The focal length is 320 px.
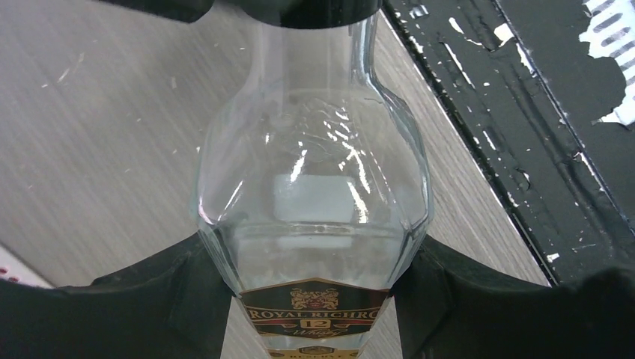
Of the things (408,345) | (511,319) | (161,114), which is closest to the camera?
(511,319)

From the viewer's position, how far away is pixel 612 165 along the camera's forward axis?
23.4cm

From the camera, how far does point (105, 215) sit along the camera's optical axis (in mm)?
326

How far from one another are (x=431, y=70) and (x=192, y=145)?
21.3 cm

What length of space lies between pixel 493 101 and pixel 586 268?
152 mm

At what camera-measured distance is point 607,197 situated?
24.0 centimetres

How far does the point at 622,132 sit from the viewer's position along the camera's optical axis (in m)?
0.229

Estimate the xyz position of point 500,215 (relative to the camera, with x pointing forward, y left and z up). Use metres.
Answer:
(0.259, -0.148, -0.027)

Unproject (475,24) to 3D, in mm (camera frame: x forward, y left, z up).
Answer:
(235, -116, 115)

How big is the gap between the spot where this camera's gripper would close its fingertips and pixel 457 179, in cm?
16.0

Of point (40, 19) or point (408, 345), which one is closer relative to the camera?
point (408, 345)

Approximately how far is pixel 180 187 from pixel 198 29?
14.1 cm

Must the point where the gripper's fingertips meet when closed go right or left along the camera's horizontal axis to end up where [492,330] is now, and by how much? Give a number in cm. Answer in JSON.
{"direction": "right", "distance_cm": 3.4}

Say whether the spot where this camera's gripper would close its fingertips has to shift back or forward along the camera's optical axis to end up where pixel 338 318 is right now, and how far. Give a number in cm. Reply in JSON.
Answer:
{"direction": "back", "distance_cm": 4.4}

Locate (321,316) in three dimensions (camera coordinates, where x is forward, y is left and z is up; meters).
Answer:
(0.106, -0.001, -0.044)

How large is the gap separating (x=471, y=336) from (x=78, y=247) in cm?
39.9

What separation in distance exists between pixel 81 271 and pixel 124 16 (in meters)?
0.266

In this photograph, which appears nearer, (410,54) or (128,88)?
(410,54)

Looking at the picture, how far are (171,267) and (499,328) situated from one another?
0.076 metres

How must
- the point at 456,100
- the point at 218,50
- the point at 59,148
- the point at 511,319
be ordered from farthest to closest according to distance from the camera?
the point at 59,148
the point at 218,50
the point at 456,100
the point at 511,319

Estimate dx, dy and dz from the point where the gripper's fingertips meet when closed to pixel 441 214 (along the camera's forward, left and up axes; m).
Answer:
(0.117, -0.105, -0.009)

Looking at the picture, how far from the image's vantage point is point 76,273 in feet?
1.142

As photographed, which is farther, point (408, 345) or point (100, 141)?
point (100, 141)

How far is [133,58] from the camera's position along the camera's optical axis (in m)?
0.288

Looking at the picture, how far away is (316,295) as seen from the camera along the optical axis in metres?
0.102

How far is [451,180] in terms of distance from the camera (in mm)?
260

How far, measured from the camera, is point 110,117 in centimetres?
30.3
